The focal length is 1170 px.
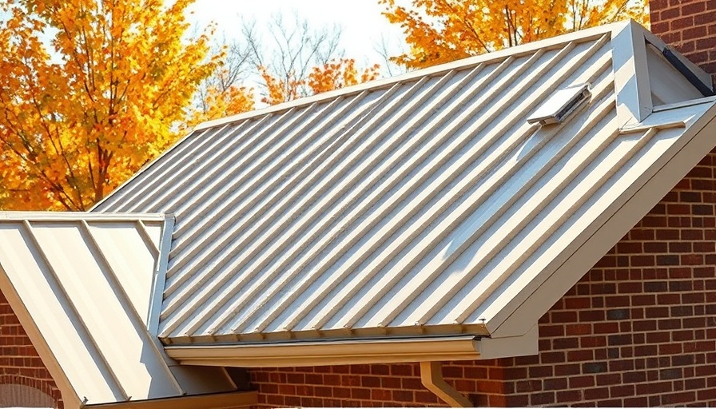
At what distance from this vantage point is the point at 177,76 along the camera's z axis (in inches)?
802

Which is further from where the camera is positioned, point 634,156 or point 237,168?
point 237,168

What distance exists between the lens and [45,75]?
1936 cm

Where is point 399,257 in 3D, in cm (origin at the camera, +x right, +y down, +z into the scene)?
(31, 40, 875)

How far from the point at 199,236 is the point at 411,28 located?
29.6 ft

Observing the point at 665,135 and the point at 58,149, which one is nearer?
the point at 665,135

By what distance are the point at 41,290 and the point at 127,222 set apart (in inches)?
64.5

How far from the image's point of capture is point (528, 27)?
18.8 meters

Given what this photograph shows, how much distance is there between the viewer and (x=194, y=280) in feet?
35.7

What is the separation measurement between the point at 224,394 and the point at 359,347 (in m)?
2.42

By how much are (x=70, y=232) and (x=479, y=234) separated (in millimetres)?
4774

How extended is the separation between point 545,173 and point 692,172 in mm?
1323

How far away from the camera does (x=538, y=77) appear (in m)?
9.92

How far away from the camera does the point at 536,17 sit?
18625mm

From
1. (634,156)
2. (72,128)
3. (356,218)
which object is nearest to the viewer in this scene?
(634,156)

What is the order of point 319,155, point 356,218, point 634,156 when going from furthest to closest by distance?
point 319,155 > point 356,218 > point 634,156

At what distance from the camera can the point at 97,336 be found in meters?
10.3

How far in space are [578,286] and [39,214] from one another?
5.61 metres

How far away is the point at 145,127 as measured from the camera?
64.5ft

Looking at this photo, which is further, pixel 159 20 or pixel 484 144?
pixel 159 20

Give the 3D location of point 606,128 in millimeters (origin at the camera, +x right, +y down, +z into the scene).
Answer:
(1816, -558, 8594)

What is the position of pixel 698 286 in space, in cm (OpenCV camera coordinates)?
(261, 63, 903)

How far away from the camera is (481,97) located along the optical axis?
33.7 feet
